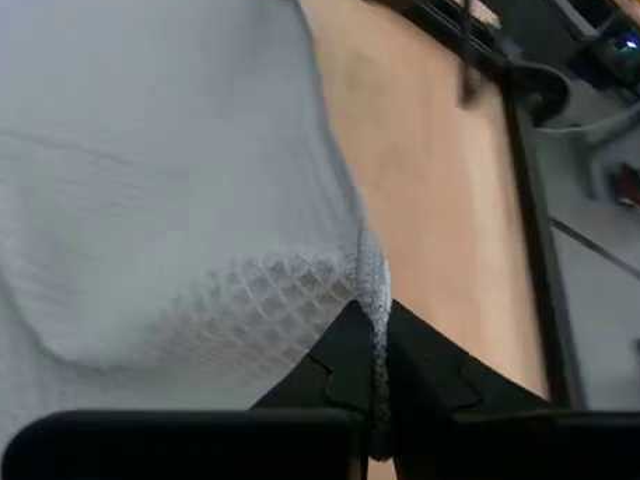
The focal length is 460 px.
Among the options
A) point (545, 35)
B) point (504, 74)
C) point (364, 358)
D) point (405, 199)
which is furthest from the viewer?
point (545, 35)

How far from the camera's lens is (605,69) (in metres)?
2.667

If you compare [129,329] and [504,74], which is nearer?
[129,329]

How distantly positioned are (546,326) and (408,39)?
0.318m

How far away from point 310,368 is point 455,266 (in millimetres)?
298

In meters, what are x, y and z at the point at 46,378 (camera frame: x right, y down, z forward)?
(-0.103, 0.052, 0.171)

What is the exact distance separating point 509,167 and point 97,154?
0.396 meters

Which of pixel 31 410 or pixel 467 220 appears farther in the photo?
pixel 467 220

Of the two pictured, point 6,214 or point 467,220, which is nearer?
point 6,214

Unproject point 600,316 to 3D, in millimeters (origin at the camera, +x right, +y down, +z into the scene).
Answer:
(1370, 377, 2187)

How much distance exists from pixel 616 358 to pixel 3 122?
2.517 meters

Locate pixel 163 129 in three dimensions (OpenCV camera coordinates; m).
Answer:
(-0.086, -0.060, 0.248)

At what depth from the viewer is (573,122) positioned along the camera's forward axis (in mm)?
2979

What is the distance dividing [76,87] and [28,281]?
0.109 metres

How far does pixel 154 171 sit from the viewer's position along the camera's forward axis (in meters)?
0.234

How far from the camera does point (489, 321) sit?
34.0 cm

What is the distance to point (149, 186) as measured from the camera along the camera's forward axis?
229 millimetres

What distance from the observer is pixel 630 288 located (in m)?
2.501

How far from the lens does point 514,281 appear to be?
1.250 ft

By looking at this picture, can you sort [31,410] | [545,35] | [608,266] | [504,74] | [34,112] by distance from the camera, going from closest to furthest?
[31,410]
[34,112]
[504,74]
[545,35]
[608,266]

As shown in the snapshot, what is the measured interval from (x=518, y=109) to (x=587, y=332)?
75.99 inches

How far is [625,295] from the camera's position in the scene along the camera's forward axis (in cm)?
242.6

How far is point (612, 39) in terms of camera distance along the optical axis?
2.512 metres
